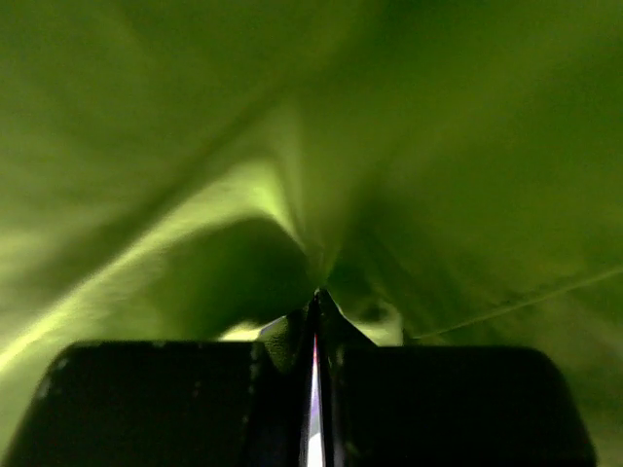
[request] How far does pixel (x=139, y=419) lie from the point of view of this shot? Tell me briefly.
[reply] 3.2 cm from the camera.
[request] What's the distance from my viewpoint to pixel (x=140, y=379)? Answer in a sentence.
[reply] It's roughly 3.4 cm from the lens.
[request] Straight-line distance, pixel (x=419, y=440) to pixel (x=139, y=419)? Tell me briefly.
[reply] approx 2.3 cm
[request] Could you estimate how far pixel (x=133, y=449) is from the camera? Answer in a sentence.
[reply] It's roughly 3.0 cm from the lens.
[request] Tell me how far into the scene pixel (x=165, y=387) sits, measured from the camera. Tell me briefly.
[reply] Approximately 3.4 cm.
